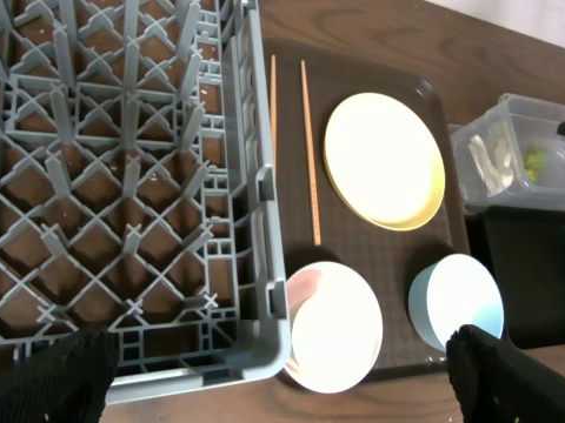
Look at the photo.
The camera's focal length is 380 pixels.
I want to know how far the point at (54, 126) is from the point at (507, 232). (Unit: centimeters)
59.7
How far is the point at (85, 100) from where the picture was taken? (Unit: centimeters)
35.8
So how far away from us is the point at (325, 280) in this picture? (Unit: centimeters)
39.2
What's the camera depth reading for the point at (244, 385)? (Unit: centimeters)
36.2
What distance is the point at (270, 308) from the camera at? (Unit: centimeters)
30.6
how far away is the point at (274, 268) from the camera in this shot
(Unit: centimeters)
30.4
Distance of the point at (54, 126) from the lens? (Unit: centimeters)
34.3
